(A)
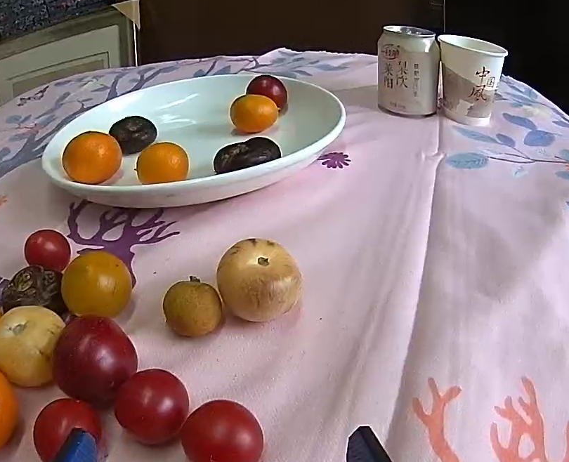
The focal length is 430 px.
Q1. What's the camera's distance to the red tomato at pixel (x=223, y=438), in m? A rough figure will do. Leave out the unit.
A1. 0.14

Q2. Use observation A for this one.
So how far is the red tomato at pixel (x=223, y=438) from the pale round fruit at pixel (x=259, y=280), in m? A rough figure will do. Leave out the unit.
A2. 0.08

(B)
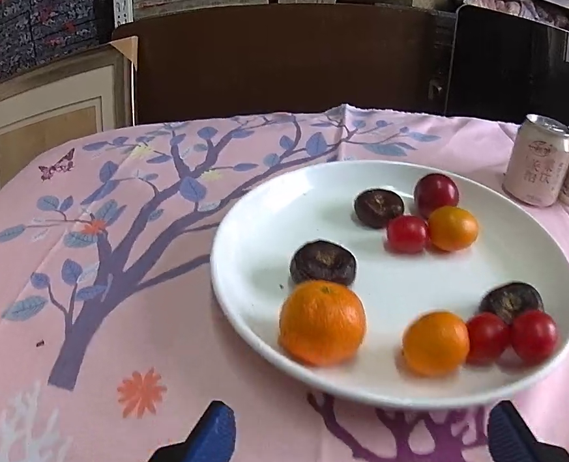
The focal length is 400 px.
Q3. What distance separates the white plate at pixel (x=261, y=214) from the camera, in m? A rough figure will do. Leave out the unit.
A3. 0.31

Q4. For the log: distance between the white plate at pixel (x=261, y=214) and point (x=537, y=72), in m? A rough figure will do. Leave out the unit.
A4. 1.02

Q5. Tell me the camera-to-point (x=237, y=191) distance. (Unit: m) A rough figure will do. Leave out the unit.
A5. 0.39

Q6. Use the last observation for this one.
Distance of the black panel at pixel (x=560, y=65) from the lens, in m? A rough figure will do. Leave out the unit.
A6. 0.88

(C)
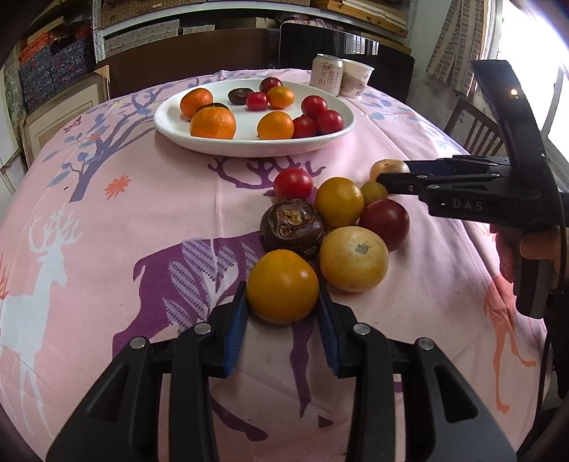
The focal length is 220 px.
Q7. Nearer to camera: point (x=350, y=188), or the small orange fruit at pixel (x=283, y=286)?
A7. small orange fruit at pixel (x=283, y=286)

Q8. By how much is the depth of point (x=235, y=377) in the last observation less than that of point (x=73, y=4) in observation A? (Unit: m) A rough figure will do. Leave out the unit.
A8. 1.13

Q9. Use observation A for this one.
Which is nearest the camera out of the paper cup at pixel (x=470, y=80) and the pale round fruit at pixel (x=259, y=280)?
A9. pale round fruit

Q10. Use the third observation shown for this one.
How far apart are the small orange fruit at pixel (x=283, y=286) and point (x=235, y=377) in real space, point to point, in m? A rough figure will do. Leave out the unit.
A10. 0.06

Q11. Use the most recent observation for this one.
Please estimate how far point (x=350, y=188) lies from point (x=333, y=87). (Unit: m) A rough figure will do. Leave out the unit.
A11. 0.34

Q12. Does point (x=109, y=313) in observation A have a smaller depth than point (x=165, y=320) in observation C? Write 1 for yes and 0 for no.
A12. 0

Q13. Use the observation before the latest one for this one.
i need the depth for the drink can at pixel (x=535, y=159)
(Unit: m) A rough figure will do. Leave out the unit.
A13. 0.34

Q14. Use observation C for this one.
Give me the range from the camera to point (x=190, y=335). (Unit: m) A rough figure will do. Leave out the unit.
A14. 0.07

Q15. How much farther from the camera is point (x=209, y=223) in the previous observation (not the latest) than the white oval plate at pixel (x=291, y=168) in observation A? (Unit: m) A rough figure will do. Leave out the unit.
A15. 0.06

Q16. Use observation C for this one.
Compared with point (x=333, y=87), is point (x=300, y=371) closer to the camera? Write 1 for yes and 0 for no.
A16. 1

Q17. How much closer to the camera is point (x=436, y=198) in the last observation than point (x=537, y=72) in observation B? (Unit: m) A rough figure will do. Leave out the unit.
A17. 0.80

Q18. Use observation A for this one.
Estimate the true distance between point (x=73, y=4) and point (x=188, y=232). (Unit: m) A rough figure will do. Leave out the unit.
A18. 1.41

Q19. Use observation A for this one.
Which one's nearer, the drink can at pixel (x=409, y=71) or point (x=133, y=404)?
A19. point (x=133, y=404)

